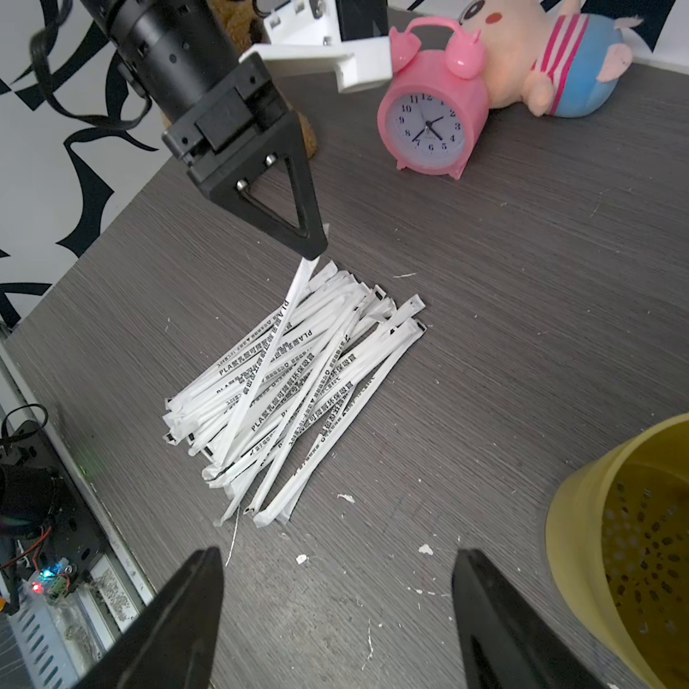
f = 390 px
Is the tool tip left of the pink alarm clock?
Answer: yes
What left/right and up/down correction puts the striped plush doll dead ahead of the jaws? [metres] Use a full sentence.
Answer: To line the gripper up with the striped plush doll, it should move 0.196 meters to the right and 0.152 meters up.
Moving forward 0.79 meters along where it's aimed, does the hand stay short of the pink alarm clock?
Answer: no
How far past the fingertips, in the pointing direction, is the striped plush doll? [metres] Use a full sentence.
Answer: The along-axis distance from the fingertips to the striped plush doll works out to 0.372 meters.
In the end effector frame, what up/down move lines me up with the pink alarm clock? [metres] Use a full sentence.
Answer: The up/down offset of the pink alarm clock from the tool axis, in the gripper's own frame, is 0.115 meters up.
